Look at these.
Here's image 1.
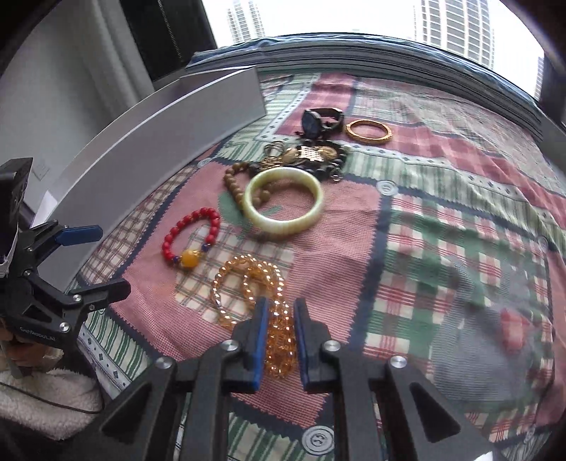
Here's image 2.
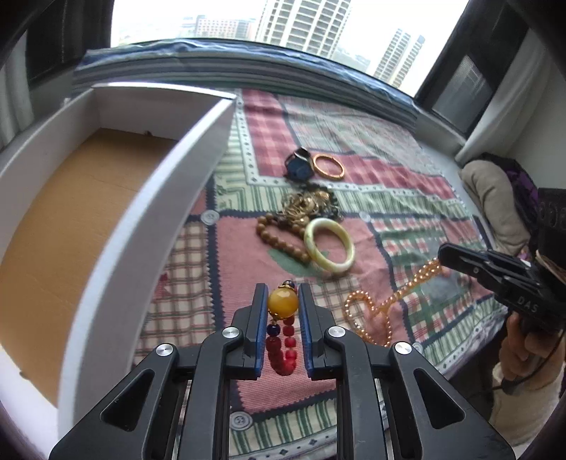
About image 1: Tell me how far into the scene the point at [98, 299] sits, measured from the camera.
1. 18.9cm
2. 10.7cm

2

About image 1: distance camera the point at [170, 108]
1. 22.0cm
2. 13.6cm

1

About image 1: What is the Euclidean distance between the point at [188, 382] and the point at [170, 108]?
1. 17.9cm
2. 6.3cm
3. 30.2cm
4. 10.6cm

3

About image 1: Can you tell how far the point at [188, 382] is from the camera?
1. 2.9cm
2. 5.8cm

2

